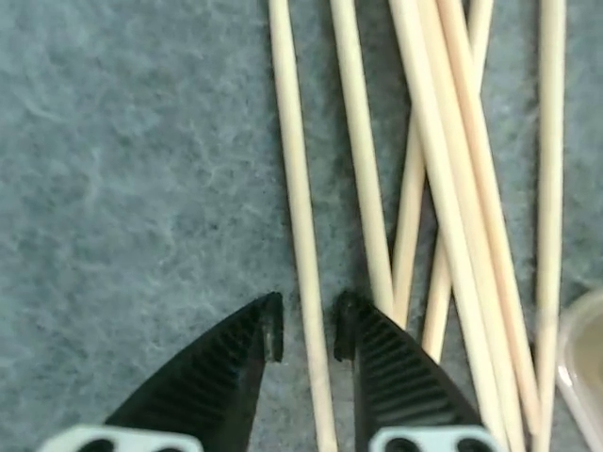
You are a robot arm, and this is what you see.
the camera and point x=407, y=81 more than 6.9 cm apart?
Yes
How far into the scene is point x=335, y=414, counting from the camera? Reply in plain English.
About 12.6 cm.
Report the depth value at point x=292, y=266. Reply in plain English.
The depth is 12.0 cm.
Point x=585, y=395 closer than 28 cm to the lens?
Yes
depth from camera for point x=341, y=242
Reply in plain English.
About 11.9 cm from the camera.
Guess how far point x=432, y=118 is from the lens. Reply in plain English.
About 11.0 cm.
depth from camera for point x=219, y=242
Reply in plain English.
It's roughly 11.7 cm from the lens.
